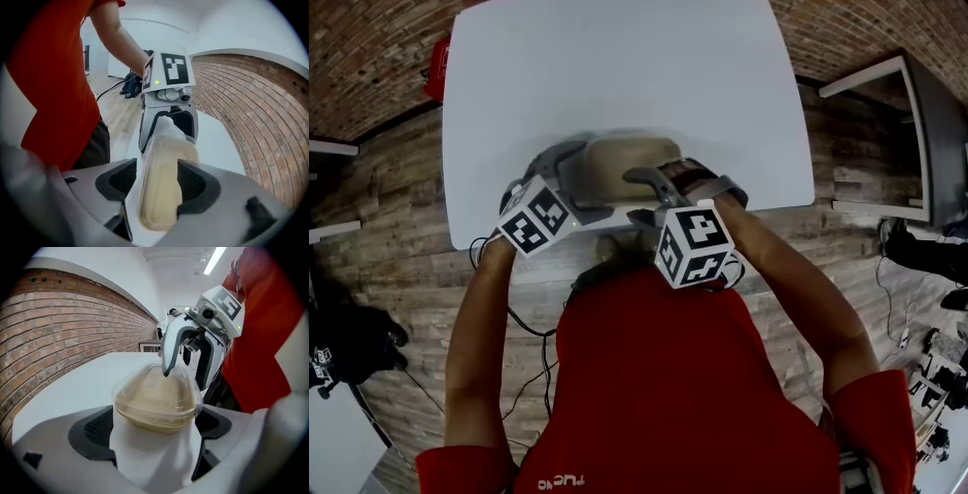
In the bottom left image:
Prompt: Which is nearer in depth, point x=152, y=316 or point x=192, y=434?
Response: point x=192, y=434

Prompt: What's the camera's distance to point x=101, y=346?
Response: 60 centimeters

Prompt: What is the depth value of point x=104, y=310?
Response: 52 centimeters

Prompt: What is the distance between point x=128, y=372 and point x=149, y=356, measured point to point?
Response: 22 centimeters

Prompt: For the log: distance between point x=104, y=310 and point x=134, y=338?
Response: 70 centimeters

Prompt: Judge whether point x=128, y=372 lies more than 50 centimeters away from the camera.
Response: no

